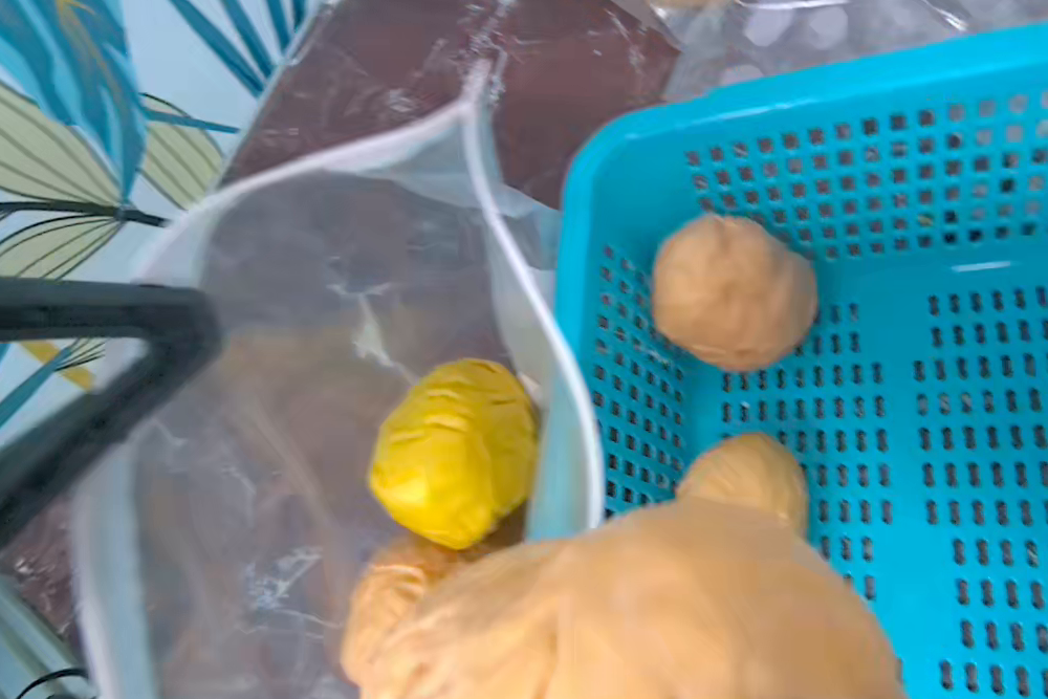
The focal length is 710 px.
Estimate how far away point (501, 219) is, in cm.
16.4
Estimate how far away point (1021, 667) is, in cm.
28.0
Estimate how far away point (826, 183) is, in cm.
31.7
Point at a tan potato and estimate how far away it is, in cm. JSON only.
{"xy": [733, 284], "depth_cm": 30.3}
